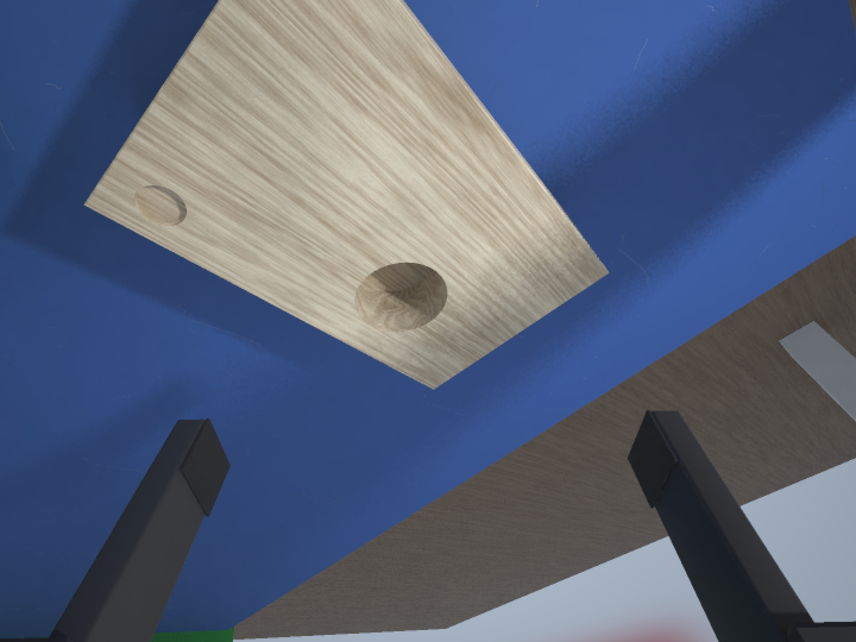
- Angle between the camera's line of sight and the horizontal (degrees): 43
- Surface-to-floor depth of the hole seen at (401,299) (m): 0.03
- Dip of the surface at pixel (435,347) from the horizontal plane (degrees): 0
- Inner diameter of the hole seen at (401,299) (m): 0.05
